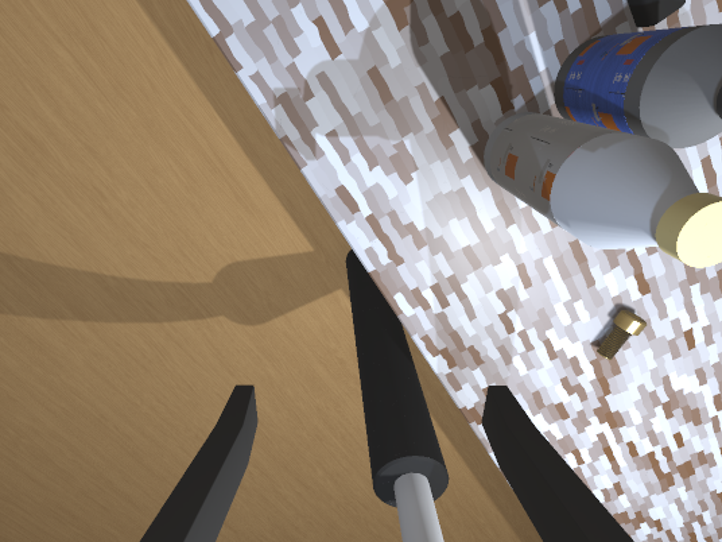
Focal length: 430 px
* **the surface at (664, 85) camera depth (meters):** 0.249
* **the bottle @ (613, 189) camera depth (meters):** 0.224
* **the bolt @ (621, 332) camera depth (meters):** 0.439
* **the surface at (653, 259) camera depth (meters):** 0.426
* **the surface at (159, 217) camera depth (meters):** 0.997
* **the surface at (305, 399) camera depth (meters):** 1.266
